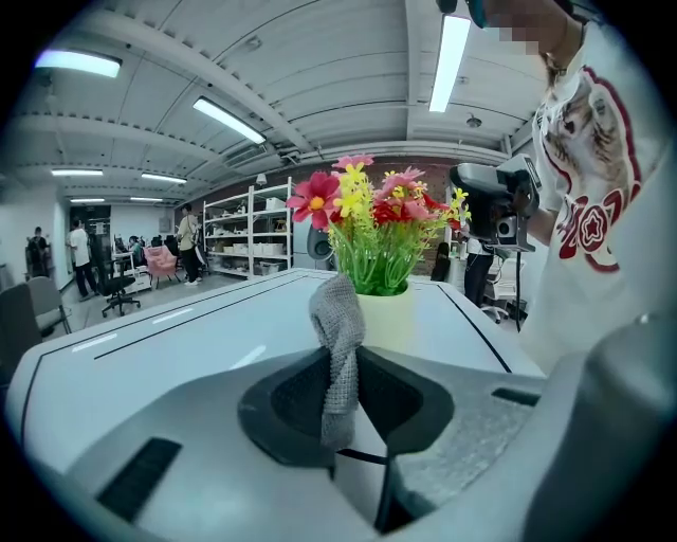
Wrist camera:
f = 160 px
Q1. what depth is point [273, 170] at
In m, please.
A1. approx. 3.32 meters

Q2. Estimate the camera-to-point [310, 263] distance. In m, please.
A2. approx. 2.77 meters

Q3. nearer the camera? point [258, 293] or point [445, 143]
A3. point [258, 293]

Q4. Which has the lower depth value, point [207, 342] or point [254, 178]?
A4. point [207, 342]

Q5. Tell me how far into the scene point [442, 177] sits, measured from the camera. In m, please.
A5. approx. 2.41 meters

